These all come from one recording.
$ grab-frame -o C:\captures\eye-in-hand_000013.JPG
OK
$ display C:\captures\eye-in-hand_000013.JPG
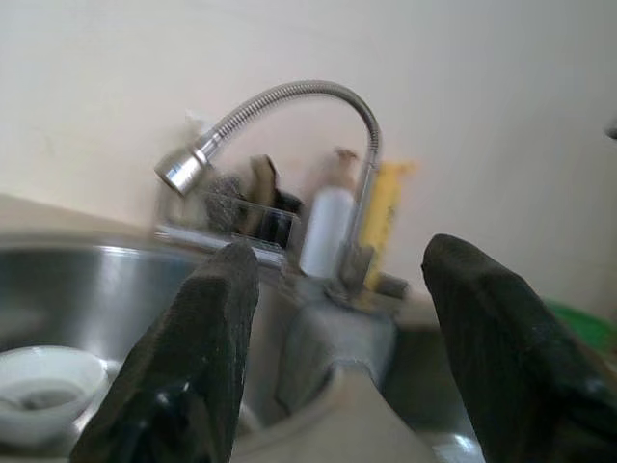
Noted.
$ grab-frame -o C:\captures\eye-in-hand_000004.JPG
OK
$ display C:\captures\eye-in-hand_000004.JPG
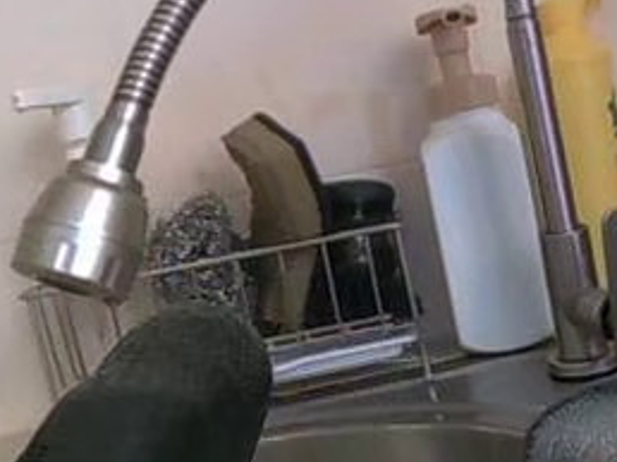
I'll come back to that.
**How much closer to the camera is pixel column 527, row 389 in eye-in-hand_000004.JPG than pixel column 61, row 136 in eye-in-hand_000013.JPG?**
133mm

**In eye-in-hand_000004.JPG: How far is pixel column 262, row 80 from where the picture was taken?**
Roughly 605mm

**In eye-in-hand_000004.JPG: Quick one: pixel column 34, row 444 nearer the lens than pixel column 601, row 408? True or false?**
True

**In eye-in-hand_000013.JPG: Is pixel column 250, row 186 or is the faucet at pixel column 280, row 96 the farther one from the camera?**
Pixel column 250, row 186

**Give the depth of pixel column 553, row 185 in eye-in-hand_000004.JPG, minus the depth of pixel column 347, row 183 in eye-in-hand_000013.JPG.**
-103mm

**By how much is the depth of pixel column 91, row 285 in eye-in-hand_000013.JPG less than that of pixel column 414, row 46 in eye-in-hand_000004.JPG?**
103mm

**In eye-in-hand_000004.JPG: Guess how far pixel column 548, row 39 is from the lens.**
Roughly 558mm

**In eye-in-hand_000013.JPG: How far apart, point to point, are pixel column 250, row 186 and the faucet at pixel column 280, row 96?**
Roughly 187mm

